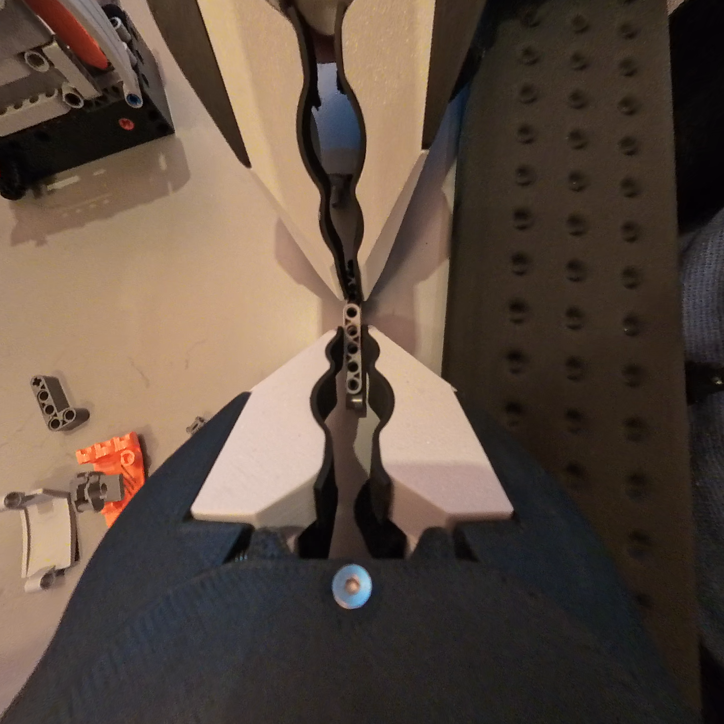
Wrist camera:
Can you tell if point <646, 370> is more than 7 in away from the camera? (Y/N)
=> N
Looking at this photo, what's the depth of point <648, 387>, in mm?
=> about 133 mm
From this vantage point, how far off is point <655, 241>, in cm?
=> about 14.3 cm
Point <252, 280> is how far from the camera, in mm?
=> about 170 mm
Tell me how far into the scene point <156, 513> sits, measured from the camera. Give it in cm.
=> about 6.2 cm
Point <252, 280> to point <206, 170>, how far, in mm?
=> about 74 mm
